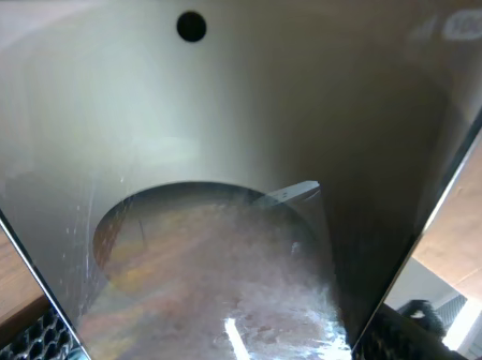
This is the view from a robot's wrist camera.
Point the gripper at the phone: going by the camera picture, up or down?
Up.

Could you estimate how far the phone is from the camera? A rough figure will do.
About 6 cm.

